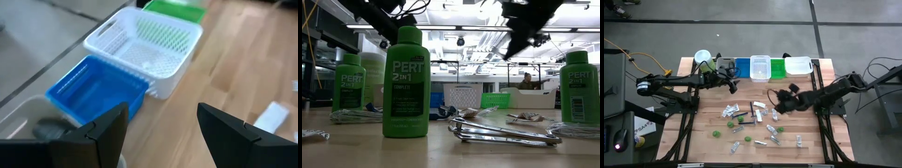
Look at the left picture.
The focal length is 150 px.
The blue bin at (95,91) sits 0.248 m from the gripper's fingertips.
